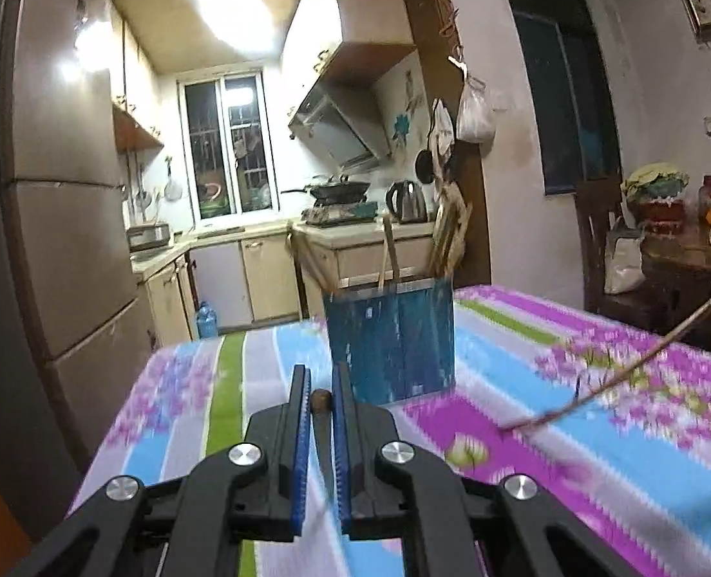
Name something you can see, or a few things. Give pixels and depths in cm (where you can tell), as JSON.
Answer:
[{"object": "desk", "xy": [642, 474]}, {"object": "blue holder", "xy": [389, 343], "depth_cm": 42.4}]

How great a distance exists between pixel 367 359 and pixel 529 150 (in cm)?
150.2

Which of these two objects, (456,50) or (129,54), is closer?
(456,50)

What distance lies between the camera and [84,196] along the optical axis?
0.772 meters

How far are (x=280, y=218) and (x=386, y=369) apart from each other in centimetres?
312.6

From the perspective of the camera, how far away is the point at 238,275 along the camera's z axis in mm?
2938

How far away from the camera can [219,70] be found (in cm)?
302.5

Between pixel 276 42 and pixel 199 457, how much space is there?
325.2 cm

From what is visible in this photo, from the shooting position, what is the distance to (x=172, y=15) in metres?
1.864

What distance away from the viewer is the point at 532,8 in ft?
5.016

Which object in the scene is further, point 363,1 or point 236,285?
point 236,285

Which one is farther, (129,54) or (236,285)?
(236,285)

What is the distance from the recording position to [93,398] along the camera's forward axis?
0.686 m

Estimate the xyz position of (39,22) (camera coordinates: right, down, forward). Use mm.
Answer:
(-653, -569, 485)

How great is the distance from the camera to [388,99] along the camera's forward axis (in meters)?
2.109

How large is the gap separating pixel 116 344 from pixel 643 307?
1.924m

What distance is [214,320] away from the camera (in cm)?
263.2

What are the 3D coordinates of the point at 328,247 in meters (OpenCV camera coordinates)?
(-0.114, -0.177, 1.693)
